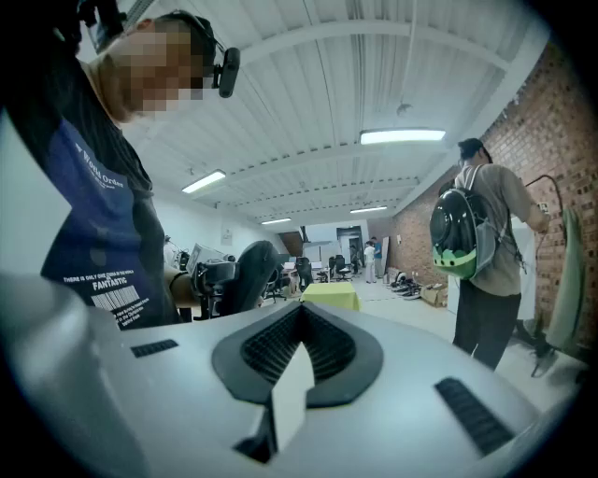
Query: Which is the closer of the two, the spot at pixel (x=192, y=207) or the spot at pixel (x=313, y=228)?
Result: spot at pixel (x=192, y=207)
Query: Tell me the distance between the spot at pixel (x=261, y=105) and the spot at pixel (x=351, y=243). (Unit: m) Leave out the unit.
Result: 5.89
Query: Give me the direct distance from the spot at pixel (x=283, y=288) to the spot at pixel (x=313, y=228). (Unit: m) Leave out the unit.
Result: 3.44
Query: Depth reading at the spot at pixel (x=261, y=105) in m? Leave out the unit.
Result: 1.32
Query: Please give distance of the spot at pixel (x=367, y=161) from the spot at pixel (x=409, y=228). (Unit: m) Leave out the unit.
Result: 2.65
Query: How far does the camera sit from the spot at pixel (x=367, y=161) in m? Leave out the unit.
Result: 2.50
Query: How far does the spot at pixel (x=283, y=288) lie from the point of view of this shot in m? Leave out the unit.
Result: 4.14
